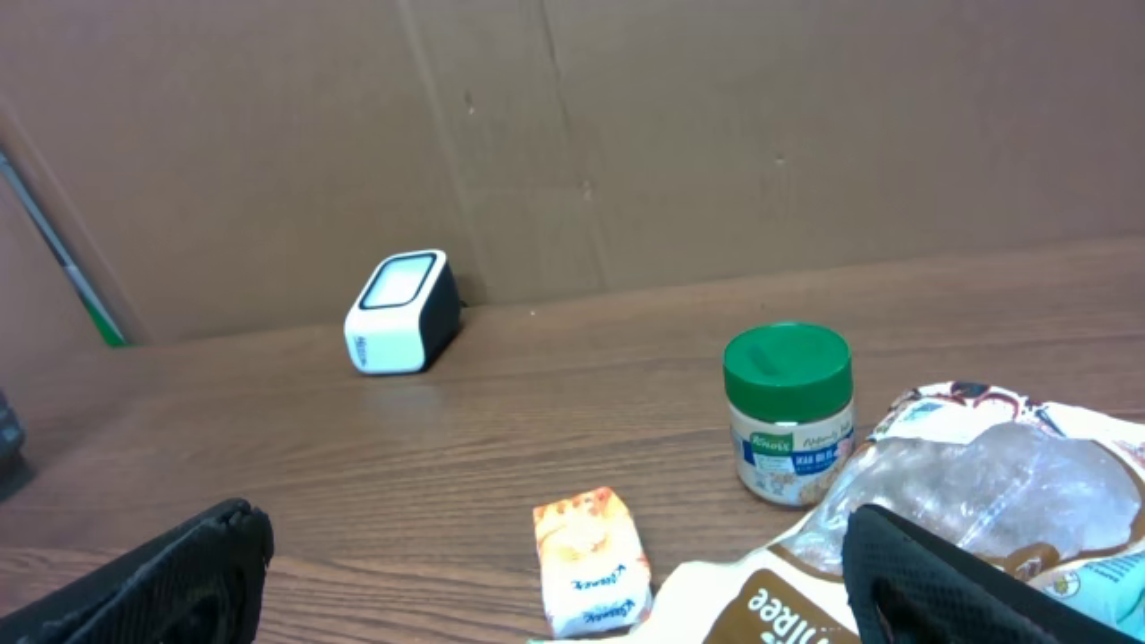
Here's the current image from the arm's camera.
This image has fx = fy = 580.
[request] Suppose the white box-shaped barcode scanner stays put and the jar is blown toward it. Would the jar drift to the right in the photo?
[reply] No
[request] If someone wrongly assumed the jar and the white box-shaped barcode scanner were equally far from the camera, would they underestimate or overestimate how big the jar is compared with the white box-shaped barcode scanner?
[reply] Overestimate
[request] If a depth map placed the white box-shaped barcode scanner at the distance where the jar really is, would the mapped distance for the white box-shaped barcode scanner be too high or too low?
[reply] Too low
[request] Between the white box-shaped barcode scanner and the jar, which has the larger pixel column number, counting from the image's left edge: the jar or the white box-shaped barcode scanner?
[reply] The jar
